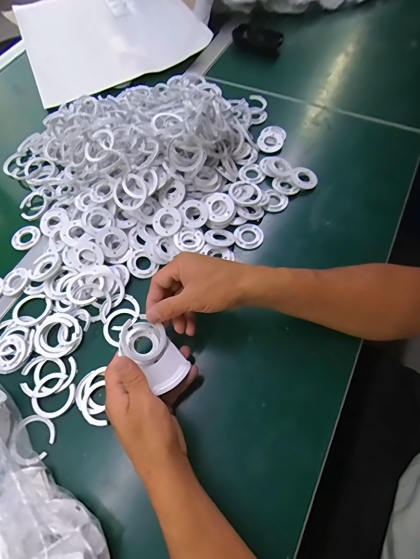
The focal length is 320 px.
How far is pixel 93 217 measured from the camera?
47.0 cm

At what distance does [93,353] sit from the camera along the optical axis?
410 millimetres

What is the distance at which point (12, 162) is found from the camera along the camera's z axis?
58.9cm

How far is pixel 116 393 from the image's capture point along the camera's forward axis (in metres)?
0.318

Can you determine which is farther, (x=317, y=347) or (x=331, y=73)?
(x=331, y=73)

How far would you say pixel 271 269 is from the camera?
343 millimetres

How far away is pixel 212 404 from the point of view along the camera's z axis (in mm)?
367

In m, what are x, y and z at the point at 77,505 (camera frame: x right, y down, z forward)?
(-0.136, 0.233, 0.322)

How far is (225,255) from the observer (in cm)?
45.7

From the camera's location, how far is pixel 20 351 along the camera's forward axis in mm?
404

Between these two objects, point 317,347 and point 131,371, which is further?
point 317,347

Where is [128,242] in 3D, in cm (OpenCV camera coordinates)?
(-11.9, -5.4, 46.6)

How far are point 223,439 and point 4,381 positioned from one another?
0.276m

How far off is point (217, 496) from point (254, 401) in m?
0.104

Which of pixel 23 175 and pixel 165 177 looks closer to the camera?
pixel 165 177

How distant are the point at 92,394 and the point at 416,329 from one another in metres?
0.380

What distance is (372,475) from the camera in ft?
1.544

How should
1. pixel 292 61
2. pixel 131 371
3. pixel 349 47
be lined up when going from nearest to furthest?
pixel 131 371
pixel 349 47
pixel 292 61

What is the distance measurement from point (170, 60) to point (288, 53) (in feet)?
0.972

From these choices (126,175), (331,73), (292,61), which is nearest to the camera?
(126,175)

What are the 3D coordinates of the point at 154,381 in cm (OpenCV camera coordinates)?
(-6.1, 11.3, 34.8)

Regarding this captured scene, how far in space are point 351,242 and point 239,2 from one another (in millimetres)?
649

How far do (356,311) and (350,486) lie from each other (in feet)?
1.050
